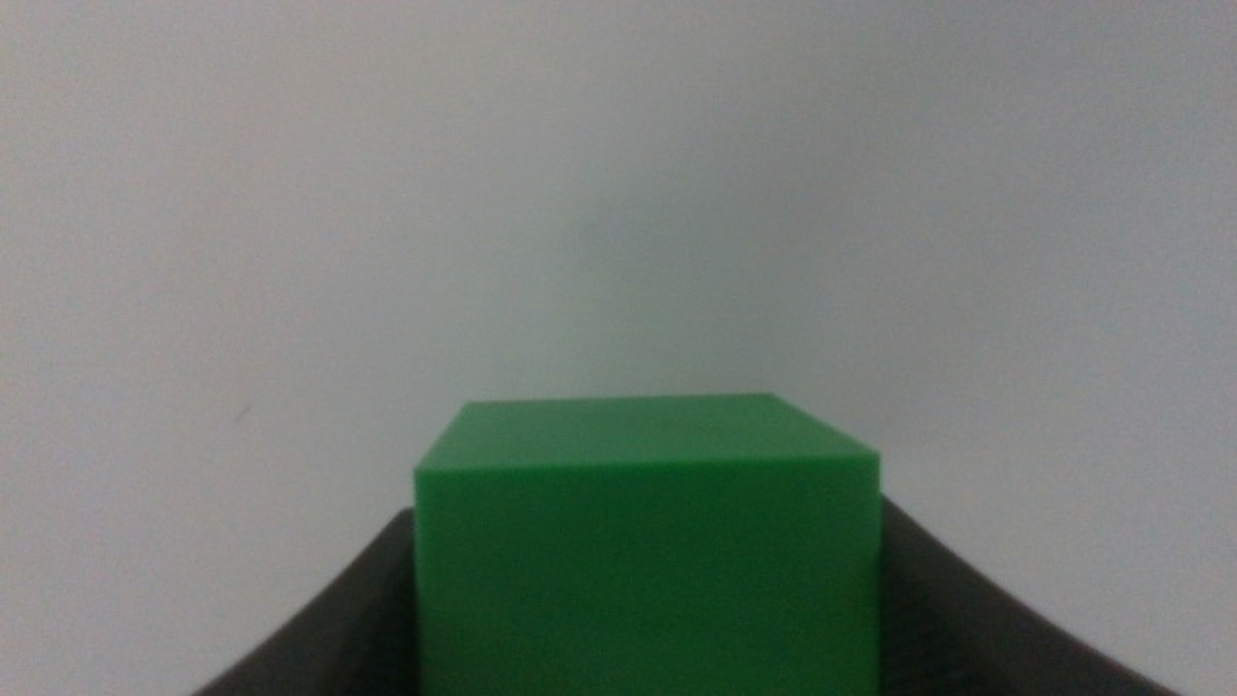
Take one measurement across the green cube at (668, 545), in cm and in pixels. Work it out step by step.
True span: about 5.2 cm
Endpoints: (416, 545), (878, 545)
Apparent span = 878 - 416 = 462 px
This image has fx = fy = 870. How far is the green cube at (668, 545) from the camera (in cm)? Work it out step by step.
Depth = focal length * true span / apparent span = 870 * 5.2 / 462 = 9.8 cm
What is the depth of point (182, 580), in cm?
17.3
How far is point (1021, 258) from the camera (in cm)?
18.0
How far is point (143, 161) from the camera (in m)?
0.166
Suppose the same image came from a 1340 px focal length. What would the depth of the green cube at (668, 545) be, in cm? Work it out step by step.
Depth = focal length * true span / apparent span = 1340 * 5.2 / 462 = 15.1 cm
